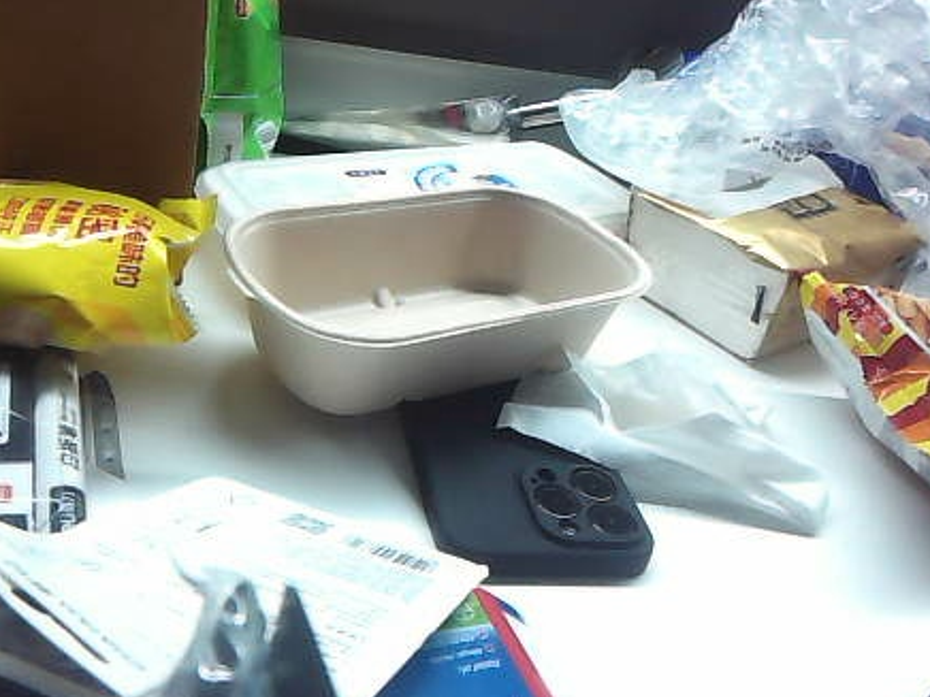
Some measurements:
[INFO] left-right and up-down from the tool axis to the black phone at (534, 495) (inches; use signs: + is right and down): (+2.9, +7.0)
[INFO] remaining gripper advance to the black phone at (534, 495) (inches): 8.0
